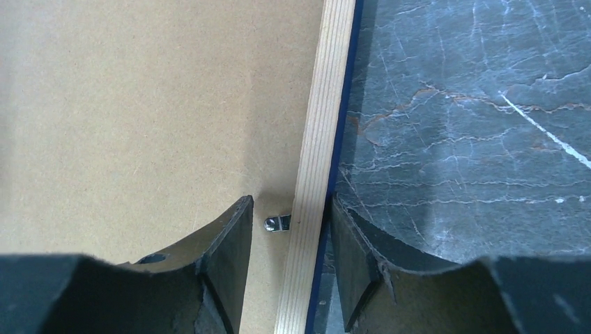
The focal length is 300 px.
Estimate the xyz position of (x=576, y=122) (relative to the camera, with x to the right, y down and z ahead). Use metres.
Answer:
(0.115, -0.019, 0.121)

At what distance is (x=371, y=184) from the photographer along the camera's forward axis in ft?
0.486

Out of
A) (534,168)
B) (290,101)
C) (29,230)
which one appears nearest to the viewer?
(534,168)

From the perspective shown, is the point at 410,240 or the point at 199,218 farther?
the point at 199,218

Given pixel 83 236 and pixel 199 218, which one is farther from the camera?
pixel 83 236

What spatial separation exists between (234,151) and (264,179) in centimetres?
2.4

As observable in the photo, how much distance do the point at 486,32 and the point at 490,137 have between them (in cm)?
4.7

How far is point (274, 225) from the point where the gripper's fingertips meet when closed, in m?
0.017

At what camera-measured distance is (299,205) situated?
14.6 cm

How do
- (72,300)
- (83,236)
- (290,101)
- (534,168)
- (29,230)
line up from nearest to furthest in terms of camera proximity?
(72,300)
(534,168)
(290,101)
(83,236)
(29,230)

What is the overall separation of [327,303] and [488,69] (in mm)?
133

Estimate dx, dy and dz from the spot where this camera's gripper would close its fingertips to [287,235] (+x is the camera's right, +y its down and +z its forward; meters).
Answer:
(-0.002, 0.018, 0.008)

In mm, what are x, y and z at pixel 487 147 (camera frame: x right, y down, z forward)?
(85, -9, 132)

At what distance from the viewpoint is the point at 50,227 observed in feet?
0.716

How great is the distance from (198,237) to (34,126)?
0.222m

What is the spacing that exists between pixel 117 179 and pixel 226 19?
0.122m

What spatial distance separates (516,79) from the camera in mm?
128

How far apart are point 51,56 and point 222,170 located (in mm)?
172

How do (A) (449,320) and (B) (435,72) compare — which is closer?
(A) (449,320)

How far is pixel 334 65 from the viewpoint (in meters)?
0.141

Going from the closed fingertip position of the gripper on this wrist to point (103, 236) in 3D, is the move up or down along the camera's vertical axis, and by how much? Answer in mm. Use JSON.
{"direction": "down", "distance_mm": 29}

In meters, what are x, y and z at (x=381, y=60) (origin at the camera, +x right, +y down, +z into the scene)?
(0.043, -0.053, 0.148)

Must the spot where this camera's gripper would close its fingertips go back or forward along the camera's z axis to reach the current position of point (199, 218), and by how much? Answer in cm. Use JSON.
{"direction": "forward", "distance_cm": 2.3}

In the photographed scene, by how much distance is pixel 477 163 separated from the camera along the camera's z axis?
0.133 m

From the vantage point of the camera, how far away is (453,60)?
0.137 meters

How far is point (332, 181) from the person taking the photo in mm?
148

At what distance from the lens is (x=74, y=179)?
0.209 meters
